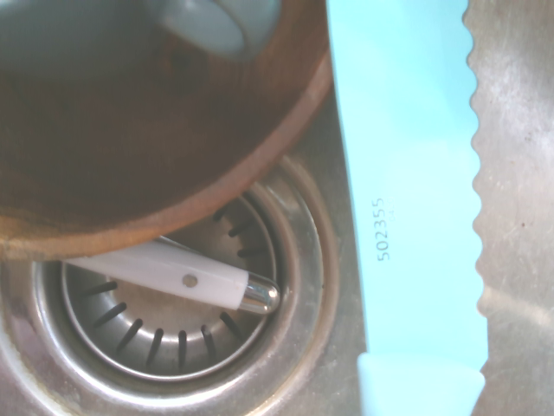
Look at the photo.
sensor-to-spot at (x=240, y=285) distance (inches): 6.8
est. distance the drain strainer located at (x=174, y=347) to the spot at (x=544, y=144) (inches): 6.0
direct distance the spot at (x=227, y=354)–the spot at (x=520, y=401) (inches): 4.2
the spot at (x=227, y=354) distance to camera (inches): 7.7
